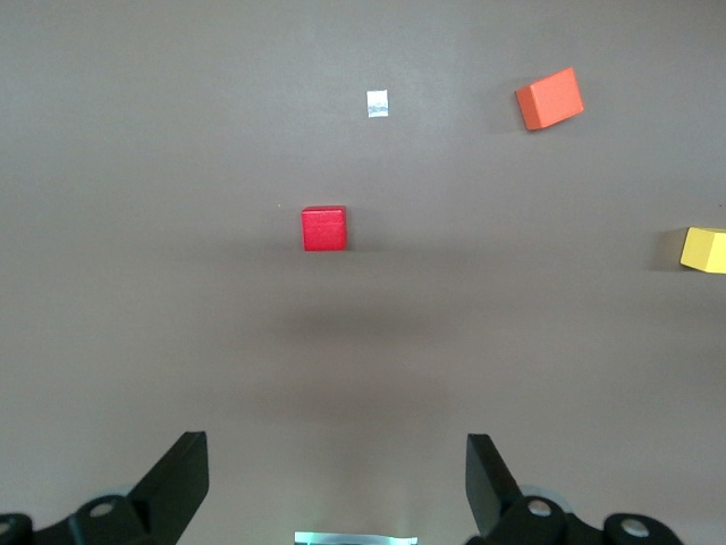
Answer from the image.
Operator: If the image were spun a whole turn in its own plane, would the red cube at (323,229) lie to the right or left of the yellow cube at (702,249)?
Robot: left
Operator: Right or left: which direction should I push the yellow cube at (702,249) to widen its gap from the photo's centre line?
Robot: right
